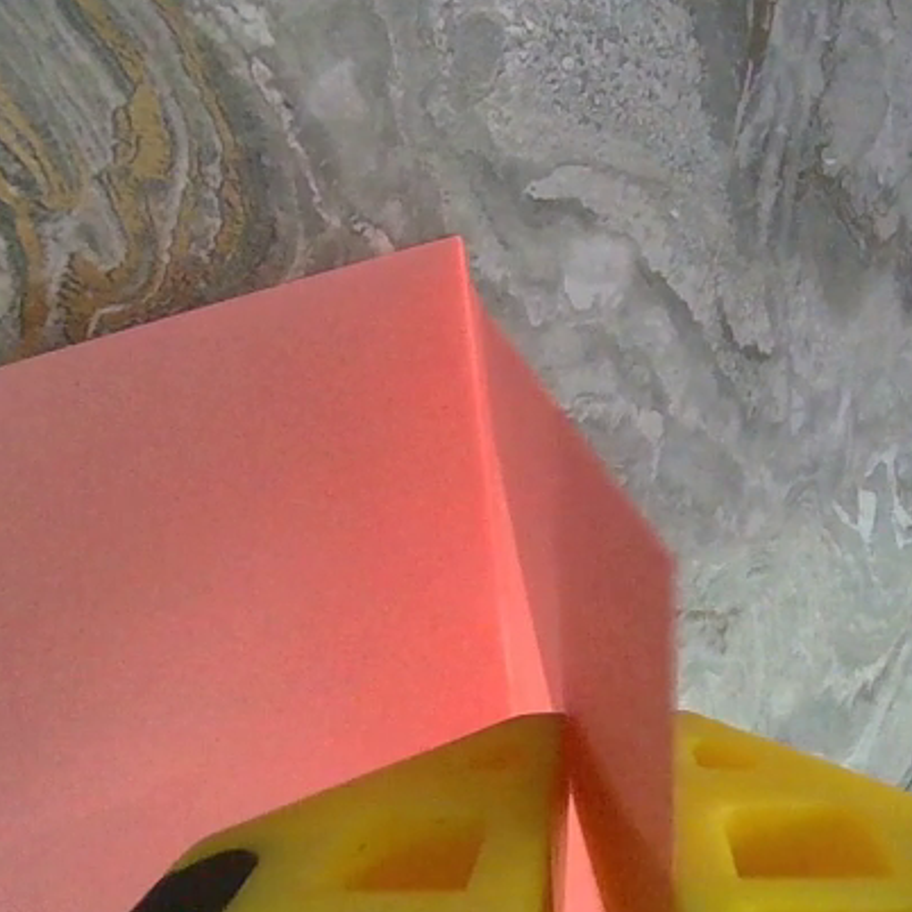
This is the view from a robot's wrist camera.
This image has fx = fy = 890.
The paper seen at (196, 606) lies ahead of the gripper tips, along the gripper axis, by 0.8in.
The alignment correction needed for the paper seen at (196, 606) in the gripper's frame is 2.0in to the left and 0.1in up.
